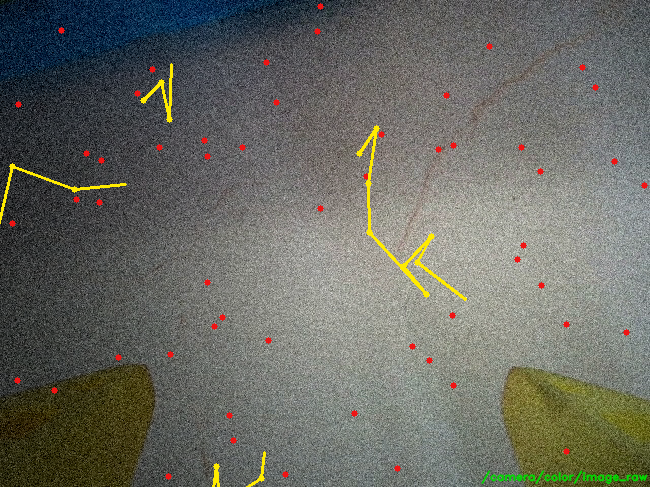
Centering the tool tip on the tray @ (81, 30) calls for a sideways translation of 137 mm left.
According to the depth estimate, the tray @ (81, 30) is 219 mm from the camera.
